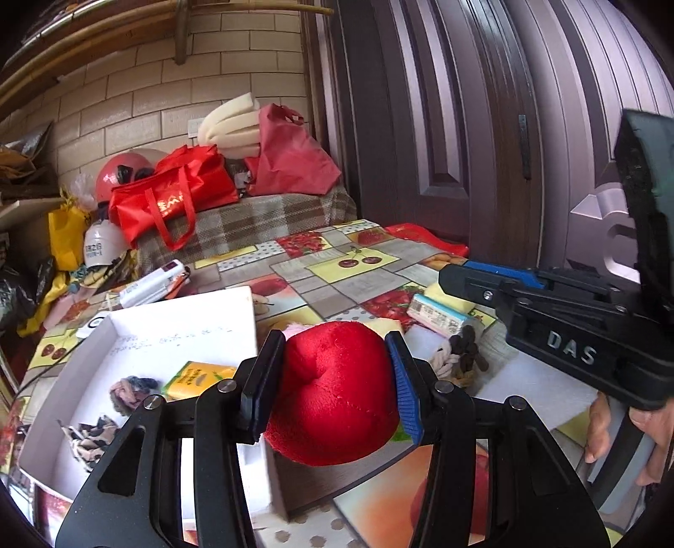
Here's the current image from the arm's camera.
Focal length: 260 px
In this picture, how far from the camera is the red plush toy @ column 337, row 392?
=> Its depth is about 8.5 cm.
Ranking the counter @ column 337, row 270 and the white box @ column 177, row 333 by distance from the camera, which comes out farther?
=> Farther: the counter
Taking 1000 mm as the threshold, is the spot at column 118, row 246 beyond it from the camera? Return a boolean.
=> false
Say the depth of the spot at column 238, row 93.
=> Somewhere near 88.3 cm.
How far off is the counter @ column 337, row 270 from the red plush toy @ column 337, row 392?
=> Roughly 39.4 cm in a straight line.
